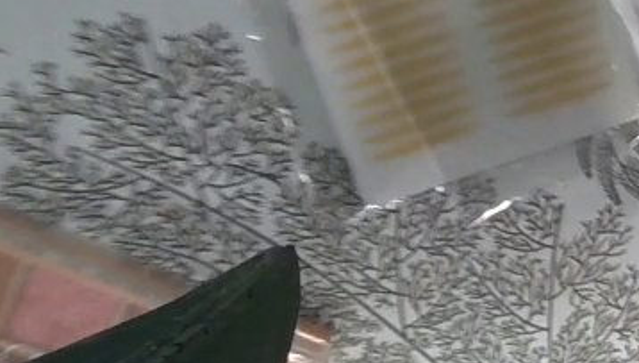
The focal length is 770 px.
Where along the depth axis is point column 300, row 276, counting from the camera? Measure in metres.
Around 0.164 m.
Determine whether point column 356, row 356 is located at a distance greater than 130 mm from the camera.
yep
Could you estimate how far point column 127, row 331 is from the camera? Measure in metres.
About 0.109 m from the camera.
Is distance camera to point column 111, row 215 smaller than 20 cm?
yep
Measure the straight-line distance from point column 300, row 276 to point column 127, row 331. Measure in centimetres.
5.9 cm
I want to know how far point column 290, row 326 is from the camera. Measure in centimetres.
15.5 cm or so.
